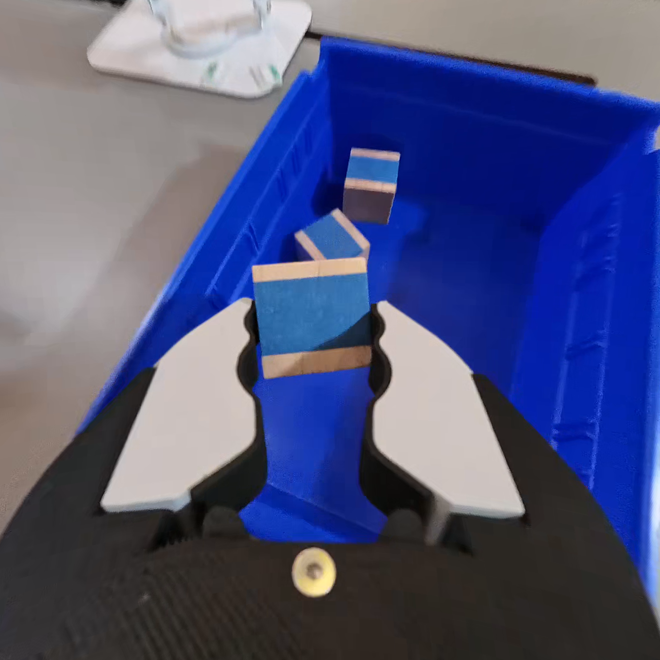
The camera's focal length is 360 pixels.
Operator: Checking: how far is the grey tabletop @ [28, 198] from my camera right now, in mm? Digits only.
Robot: 315
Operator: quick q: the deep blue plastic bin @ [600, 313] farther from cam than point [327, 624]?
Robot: Yes.
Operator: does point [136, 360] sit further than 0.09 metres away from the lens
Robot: Yes.
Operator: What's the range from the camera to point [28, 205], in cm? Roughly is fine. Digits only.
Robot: 31
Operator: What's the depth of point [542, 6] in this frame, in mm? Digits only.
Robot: 413
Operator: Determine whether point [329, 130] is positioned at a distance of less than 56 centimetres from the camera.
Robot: Yes.
